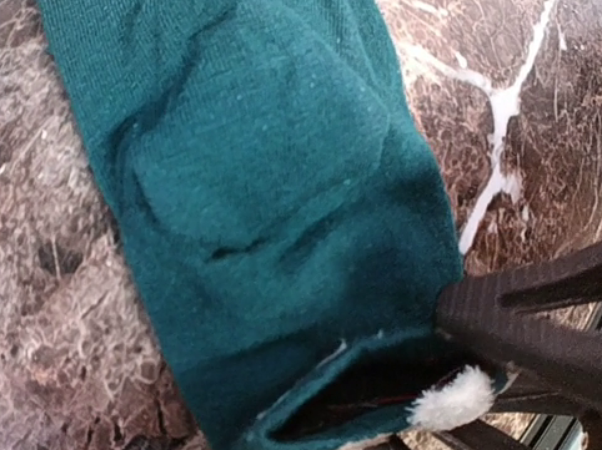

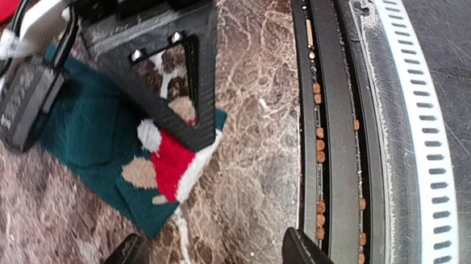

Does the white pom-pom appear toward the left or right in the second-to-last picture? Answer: right
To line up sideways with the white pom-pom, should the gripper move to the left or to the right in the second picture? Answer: left
